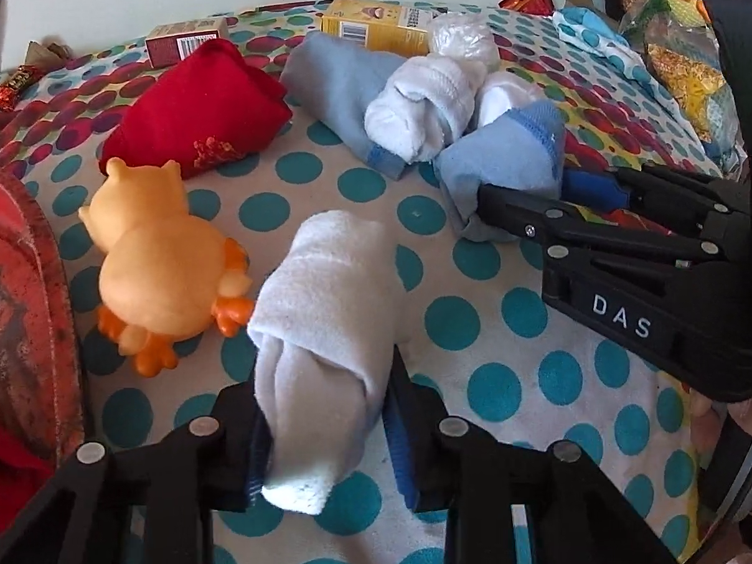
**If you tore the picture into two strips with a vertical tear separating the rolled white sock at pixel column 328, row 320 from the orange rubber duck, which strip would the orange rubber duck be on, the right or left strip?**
left

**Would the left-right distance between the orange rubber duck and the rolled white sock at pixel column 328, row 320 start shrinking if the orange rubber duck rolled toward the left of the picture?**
no

